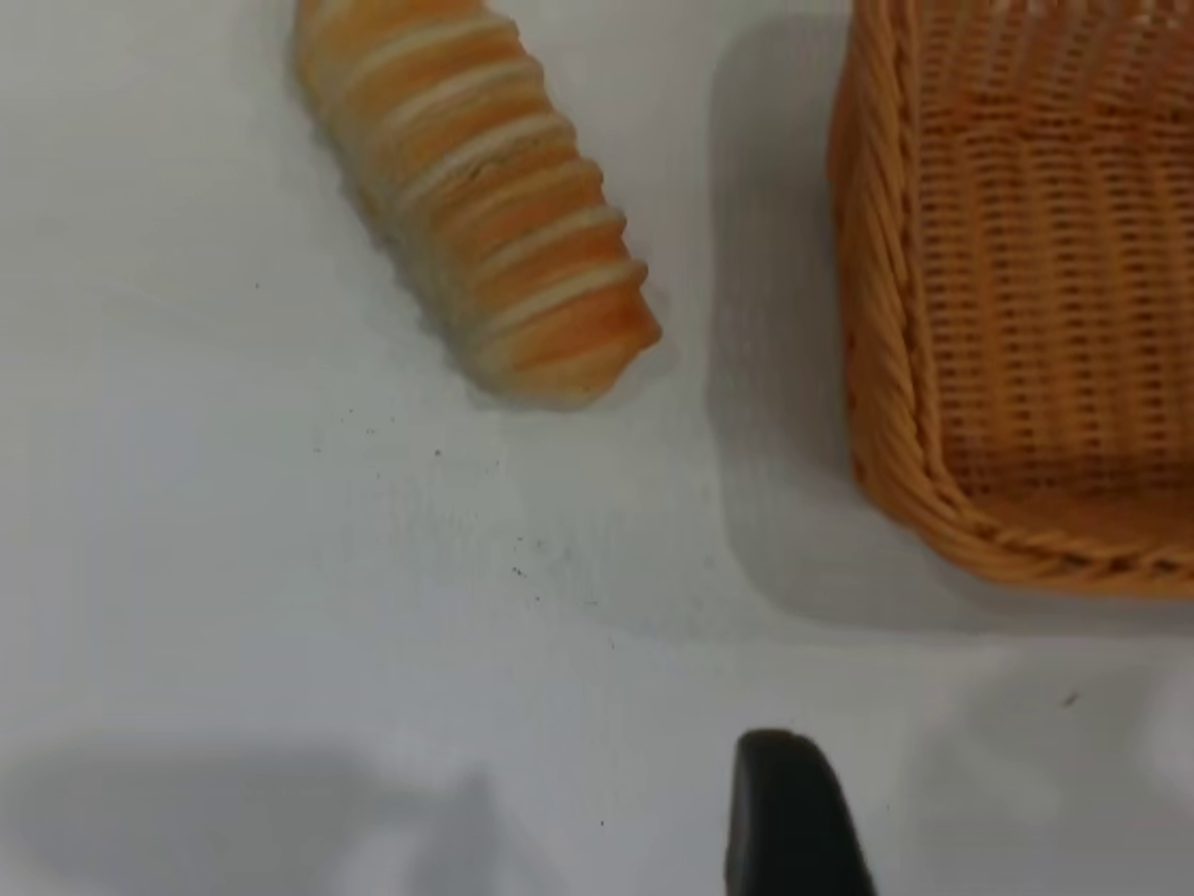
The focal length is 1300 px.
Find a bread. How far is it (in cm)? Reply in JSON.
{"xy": [472, 176], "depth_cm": 31.1}
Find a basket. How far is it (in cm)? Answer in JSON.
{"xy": [1011, 148], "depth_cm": 39.5}
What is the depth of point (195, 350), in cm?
33.7
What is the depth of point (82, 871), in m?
0.301
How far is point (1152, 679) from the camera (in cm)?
36.7
